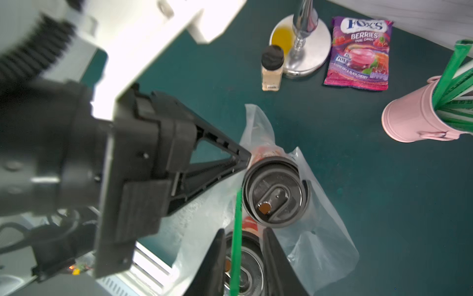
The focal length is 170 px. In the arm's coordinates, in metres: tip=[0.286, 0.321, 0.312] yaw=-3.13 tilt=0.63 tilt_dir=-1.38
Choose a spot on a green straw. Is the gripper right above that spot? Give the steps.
Green straw: at (235, 262)
Where the gripper would land: (258, 189)
Offset right in the picture ≈ -0.002 m
Offset up in the picture ≈ -0.008 m
Picture right, in the arm's axes = (cos(yaw), sin(yaw)) = (cos(-3.13), sin(-3.13)) = (-1.000, -0.012)
Picture up, in the arm's axes = (-sin(yaw), cos(yaw)) = (0.012, -1.000)
Move = offset right × picture right + offset up × picture up = -0.002 × (-1.000, -0.012) + (-0.008) × (0.012, -1.000) = (0.002, 0.008) m
Goal = tip + move = (0.286, 0.321) + (0.002, 0.008) = (0.288, 0.329) m
Length of the move = √(0.002² + 0.008²) = 0.008 m
Lined up (within 0.02 m)? 0.008 < 0.02, so yes
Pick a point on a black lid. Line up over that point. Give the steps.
Black lid: at (273, 53)
Where the gripper would land: (258, 189)
Offset right in the picture ≈ 0.035 m
Offset up in the picture ≈ 0.245 m
Picture right, in the arm's axes = (cos(yaw), sin(yaw)) = (cos(-3.13), sin(-3.13)) = (-1.000, -0.012)
Picture up, in the arm's axes = (-sin(yaw), cos(yaw)) = (0.012, -1.000)
Move = offset right × picture right + offset up × picture up = 0.035 × (-1.000, -0.012) + 0.245 × (0.012, -1.000) = (-0.032, -0.245) m
Goal = tip + move = (0.286, 0.321) + (-0.032, -0.245) = (0.254, 0.076) m
Length of the move = √((-0.032)² + (-0.245)²) = 0.247 m
Lined up before the move (within 0.02 m)? 0.247 ≥ 0.02, so no
